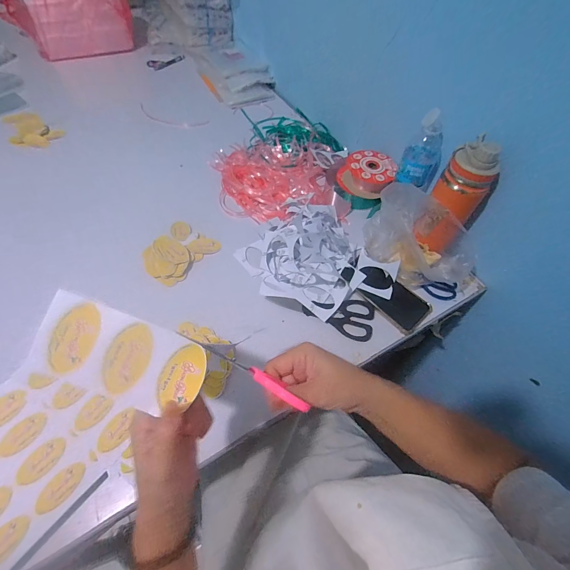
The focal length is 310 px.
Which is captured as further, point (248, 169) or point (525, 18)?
point (248, 169)

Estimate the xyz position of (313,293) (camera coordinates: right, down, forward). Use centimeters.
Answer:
(5.3, 1.6, 57.4)

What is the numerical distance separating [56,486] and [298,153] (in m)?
0.781

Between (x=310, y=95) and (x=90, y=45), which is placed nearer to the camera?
(x=310, y=95)

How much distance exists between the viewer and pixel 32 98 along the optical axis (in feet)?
2.975

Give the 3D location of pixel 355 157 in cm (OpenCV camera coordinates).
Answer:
(15.6, -28.5, 68.7)

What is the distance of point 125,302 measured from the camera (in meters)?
0.537

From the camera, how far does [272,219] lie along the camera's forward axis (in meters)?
0.671

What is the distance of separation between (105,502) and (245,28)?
128.5 cm

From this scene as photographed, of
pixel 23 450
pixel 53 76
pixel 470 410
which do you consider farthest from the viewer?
pixel 53 76

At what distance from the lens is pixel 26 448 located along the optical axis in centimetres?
42.2

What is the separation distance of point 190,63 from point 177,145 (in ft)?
1.408

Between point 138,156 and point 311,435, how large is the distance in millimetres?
774

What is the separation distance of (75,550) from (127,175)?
70.5 centimetres

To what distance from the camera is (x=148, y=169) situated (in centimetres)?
75.6

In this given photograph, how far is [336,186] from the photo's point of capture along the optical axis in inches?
28.27

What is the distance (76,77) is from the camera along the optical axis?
3.273ft

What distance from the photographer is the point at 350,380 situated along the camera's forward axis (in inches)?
12.47

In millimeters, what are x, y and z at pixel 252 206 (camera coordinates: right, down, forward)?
(-73, -177, 696)

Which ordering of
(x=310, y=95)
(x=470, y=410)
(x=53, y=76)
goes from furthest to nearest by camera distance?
(x=53, y=76), (x=310, y=95), (x=470, y=410)

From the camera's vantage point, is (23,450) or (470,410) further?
(470,410)

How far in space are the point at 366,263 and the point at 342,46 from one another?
0.527 meters

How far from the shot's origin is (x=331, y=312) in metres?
0.550
